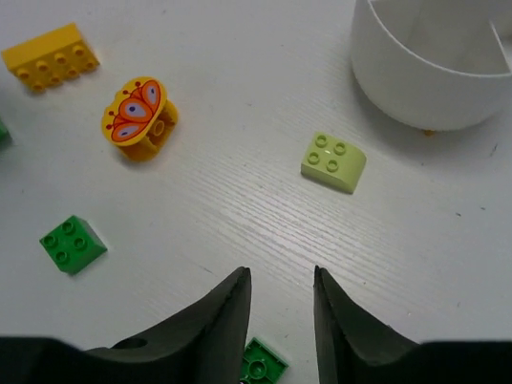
**If your eyes travel up the frame, which of the green brick @ column 73, row 245 or the pale yellow-green lego @ column 333, row 162 is the final one they meet?**
The pale yellow-green lego

**Which direction, left or right, is a sideways-moving arm going if it passes over the pale yellow-green lego @ column 333, row 162 before the green brick @ column 73, row 245?**
Left

**If horizontal pixel positions are counted from the image's right edge, is the green brick @ column 73, row 245's value larger or smaller than the gripper's?**
Larger

**Where should a text box go to avoid covering the pale yellow-green lego @ column 333, row 162, left or right?**
Left

